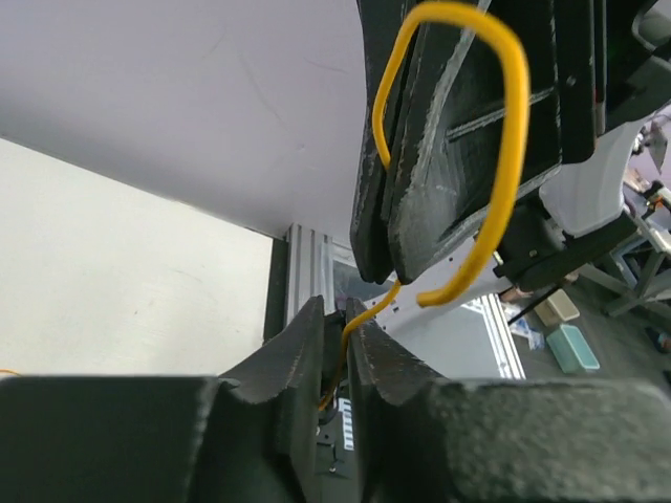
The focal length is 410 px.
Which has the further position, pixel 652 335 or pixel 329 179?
pixel 652 335

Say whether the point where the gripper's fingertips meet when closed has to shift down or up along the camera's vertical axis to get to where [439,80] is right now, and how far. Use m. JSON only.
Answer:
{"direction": "up", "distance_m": 0.059}

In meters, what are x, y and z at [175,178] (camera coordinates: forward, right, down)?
(0.722, -0.287, -0.140)

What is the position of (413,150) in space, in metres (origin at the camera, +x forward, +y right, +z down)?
(0.094, 0.017, -0.025)

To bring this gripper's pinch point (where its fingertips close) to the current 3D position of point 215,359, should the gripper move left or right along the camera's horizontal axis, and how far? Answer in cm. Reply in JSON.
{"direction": "left", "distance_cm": 16.8}

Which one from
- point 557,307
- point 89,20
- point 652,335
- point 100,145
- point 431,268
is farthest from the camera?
point 652,335

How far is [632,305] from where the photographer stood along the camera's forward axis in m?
3.644

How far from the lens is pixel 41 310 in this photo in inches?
18.98

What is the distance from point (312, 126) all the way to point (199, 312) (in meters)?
0.336

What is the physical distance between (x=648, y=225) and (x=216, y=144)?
3070 millimetres

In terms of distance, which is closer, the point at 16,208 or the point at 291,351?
the point at 291,351

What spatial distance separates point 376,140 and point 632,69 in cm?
18.6

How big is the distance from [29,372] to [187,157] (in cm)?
39.4

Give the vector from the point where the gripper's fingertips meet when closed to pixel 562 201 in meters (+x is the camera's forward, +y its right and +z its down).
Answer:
(0.232, 0.211, -0.070)

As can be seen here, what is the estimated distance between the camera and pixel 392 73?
102 millimetres

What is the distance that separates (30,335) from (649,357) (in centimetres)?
446.3

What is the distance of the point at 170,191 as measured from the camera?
74.3cm

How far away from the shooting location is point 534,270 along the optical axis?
16.81 inches

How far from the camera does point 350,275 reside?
2.685ft

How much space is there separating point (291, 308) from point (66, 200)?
37.0 cm

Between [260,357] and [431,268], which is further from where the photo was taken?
[431,268]

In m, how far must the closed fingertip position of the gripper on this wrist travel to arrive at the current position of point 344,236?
0.703

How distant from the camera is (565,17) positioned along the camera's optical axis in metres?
0.119

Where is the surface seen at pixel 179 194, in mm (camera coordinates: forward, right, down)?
(748, -289, -116)

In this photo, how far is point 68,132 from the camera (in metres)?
0.645

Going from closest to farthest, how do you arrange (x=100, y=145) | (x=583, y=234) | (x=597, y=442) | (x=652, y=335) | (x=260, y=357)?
(x=597, y=442) → (x=260, y=357) → (x=583, y=234) → (x=100, y=145) → (x=652, y=335)

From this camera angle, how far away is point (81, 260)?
54.5 cm
